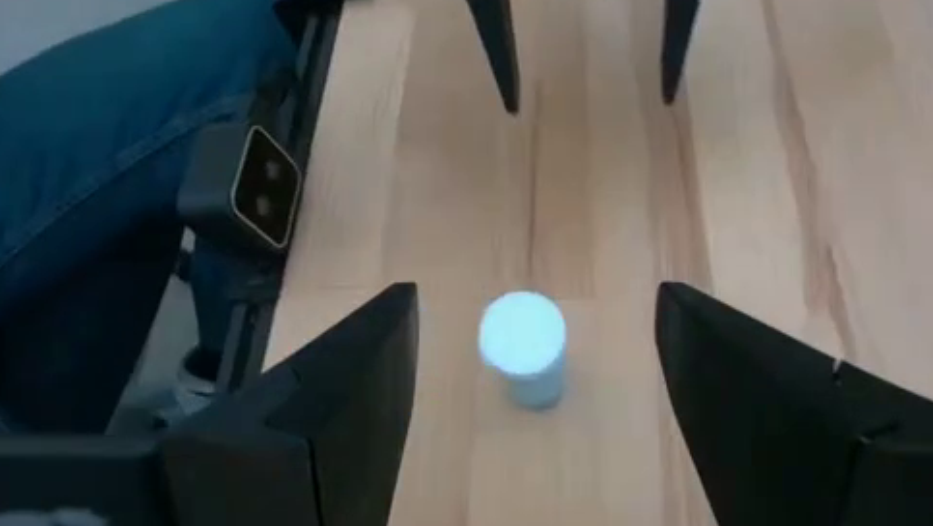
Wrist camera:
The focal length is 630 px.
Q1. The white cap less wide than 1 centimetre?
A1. No

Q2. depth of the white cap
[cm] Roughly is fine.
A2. 19 centimetres

